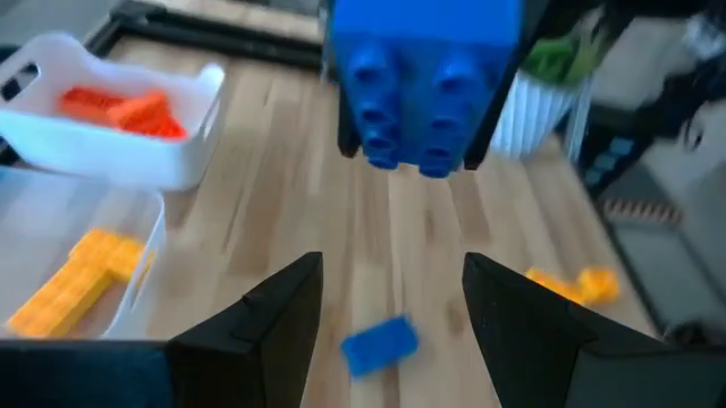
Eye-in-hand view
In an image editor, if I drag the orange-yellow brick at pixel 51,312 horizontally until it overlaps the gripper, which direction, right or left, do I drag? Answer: right
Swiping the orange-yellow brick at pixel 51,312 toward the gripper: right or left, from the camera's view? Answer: right
